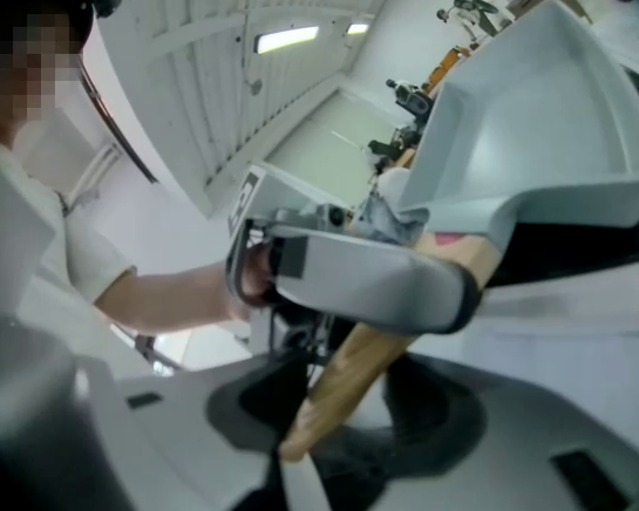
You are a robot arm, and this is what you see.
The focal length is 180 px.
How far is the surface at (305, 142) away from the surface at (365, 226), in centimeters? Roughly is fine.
232

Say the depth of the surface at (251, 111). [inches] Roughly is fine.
88

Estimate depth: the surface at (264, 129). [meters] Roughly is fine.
2.79

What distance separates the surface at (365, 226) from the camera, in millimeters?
2290

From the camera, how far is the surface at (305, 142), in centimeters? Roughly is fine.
326

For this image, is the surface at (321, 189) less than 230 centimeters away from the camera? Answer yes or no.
no

